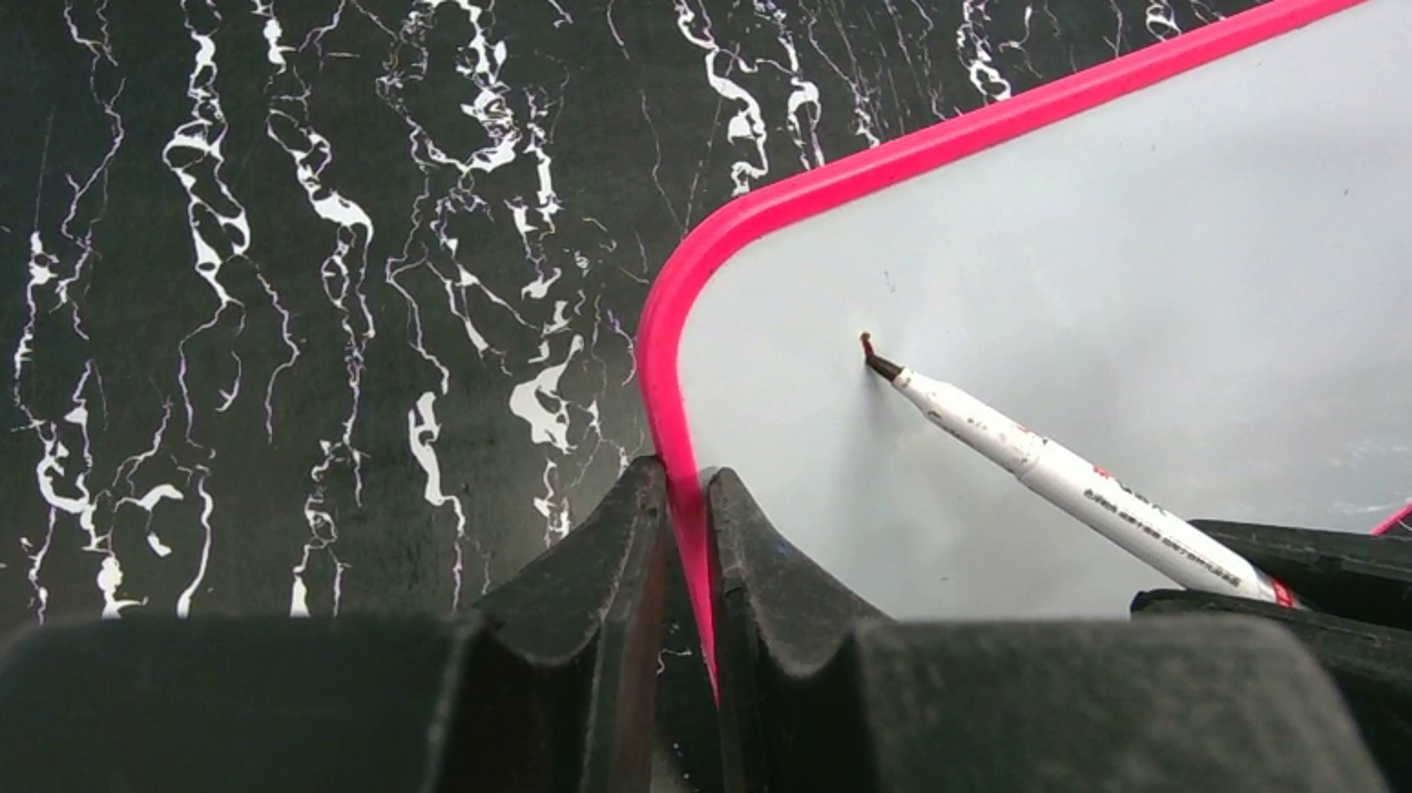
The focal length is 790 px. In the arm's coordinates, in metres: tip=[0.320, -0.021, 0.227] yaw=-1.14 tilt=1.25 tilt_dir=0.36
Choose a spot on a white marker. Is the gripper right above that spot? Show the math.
White marker: at (1144, 529)
Where the gripper would land: (591, 596)
Error right in the picture: about 0.082 m
Error up in the picture: about -0.010 m (measured in the arm's xy plane; from this camera angle, the point appears above the landing spot)
Picture right, in the arm's axes = (cos(yaw), sin(yaw)) = (cos(-1.14), sin(-1.14)) = (0.418, -0.909)
Picture up, in the arm's axes = (-sin(yaw), cos(yaw)) = (0.909, 0.418)
Move = error right * picture right + error up * picture up = 0.082 * (0.418, -0.909) + (-0.010) * (0.909, 0.418) = (0.025, -0.079) m
Target = tip + move = (0.320, -0.021) + (0.025, -0.079) = (0.345, -0.100) m
Distance to move = sqrt(0.025^2 + (-0.079)^2) = 0.083 m
Lined up (within 0.02 m)? 0.083 >= 0.02, so no
